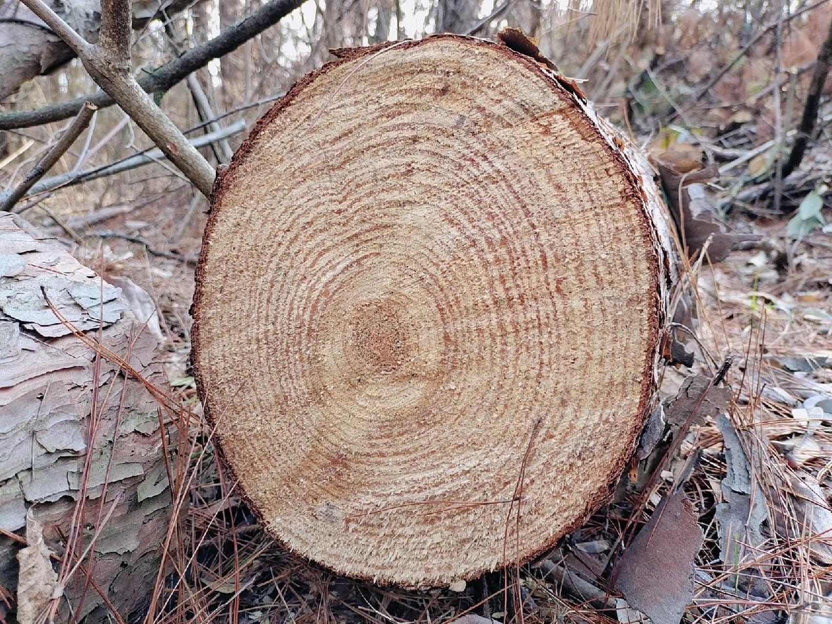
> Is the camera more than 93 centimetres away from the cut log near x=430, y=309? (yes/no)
No.
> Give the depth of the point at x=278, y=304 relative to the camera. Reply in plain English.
The estimated depth of the point at x=278, y=304 from the camera is 43.2 centimetres.
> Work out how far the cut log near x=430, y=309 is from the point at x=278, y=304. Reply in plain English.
The straight-line distance between the cut log near x=430, y=309 and the point at x=278, y=304 is 8.4 centimetres.
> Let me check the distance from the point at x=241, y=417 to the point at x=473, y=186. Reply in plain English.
Taking depth into account, the point at x=241, y=417 and the point at x=473, y=186 are 18.0 centimetres apart.
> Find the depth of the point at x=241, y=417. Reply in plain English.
The z-distance from the camera to the point at x=241, y=417 is 44.3 centimetres.
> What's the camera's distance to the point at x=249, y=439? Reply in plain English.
The point at x=249, y=439 sits 44.3 centimetres from the camera.
